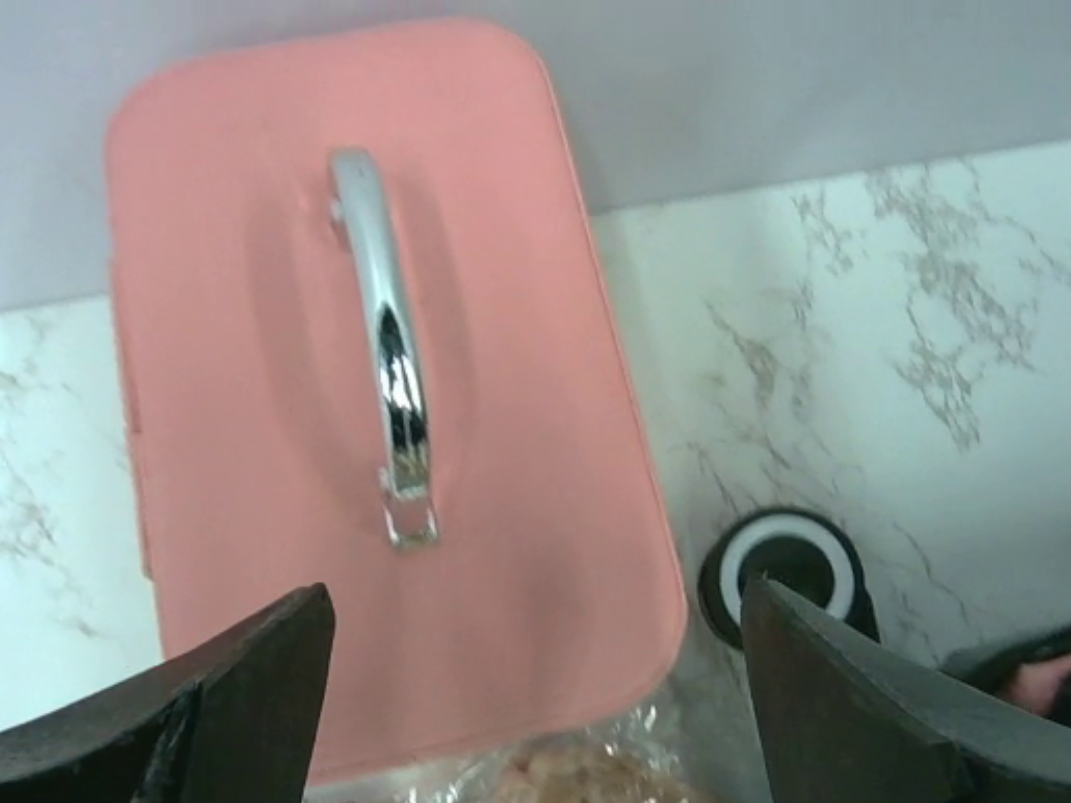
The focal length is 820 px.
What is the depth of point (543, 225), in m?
0.213
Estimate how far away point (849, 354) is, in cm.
35.9
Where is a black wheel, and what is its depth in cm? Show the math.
Location: (797, 550)
Edge pixels: (700, 581), (862, 571)
Size in pixels = √((862 − 700)² + (581 − 571)²) = 162 px
Real size ≈ 5.6 cm
Distance = focal length × real size / size in pixels = 820 × 5.6 / 162 = 28.3 cm
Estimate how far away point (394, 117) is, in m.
0.221
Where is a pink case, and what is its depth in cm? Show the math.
Location: (535, 623)
Edge pixels: (132, 451), (615, 342)
Size in pixels = √((615 − 132)² + (451 − 342)²) = 495 px
Real size ≈ 12.2 cm
Distance = focal length × real size / size in pixels = 820 × 12.2 / 495 = 20.2 cm
